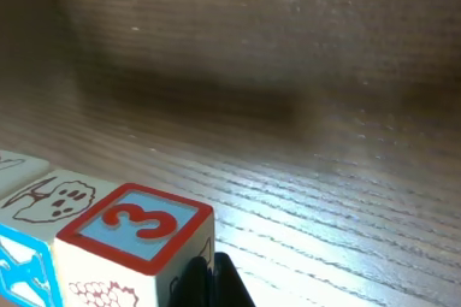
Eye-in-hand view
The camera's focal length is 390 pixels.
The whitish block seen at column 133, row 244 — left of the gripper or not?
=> Yes.
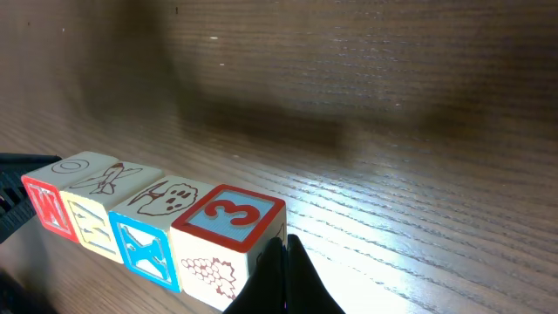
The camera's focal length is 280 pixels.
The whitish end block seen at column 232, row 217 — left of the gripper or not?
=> Yes.
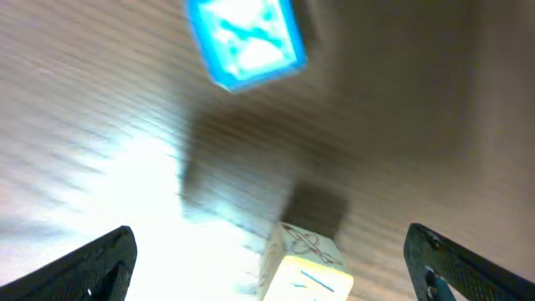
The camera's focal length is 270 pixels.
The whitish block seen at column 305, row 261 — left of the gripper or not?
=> No.
